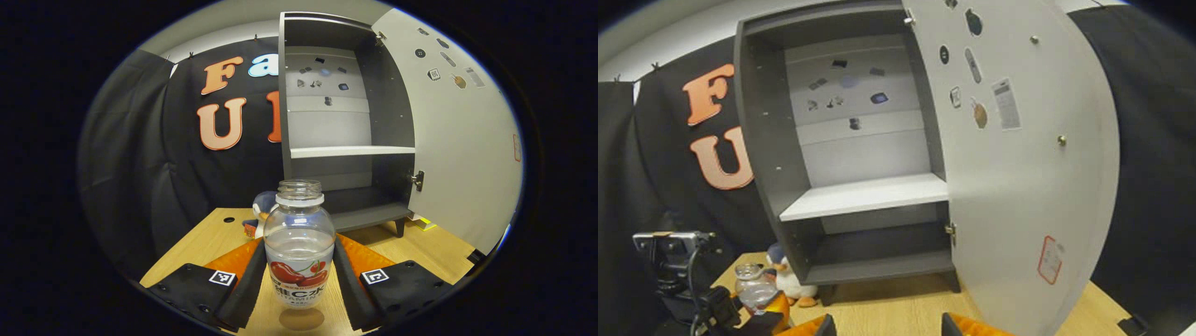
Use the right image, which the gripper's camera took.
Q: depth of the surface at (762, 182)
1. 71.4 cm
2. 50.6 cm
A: 2
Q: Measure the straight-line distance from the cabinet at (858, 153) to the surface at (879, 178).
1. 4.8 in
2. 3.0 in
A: 1
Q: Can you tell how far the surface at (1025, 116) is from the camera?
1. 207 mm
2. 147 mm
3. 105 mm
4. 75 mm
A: 1
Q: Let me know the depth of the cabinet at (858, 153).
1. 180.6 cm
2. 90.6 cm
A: 2
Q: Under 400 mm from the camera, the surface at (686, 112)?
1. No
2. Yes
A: 1
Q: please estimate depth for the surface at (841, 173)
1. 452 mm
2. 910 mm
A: 2
